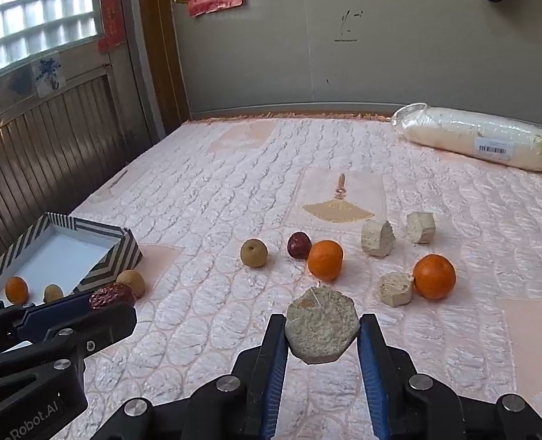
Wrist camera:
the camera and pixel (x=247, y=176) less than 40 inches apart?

yes

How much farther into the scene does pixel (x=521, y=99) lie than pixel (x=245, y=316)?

11.9 inches

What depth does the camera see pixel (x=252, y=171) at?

16.7 inches

